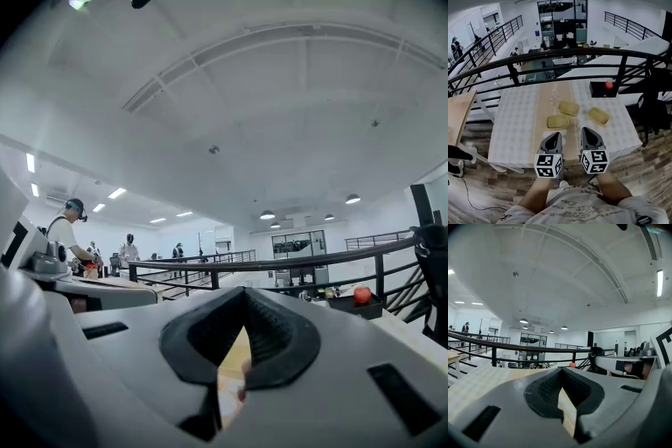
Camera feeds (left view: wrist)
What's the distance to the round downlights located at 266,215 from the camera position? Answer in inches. 173.5 inches
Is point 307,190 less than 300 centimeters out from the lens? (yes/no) No
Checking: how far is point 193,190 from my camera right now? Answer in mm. 3526 millimeters
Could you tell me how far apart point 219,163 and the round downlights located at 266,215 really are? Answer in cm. 232.6 centimeters
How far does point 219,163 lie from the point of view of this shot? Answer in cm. 348.1 centimeters
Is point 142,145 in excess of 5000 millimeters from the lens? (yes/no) No
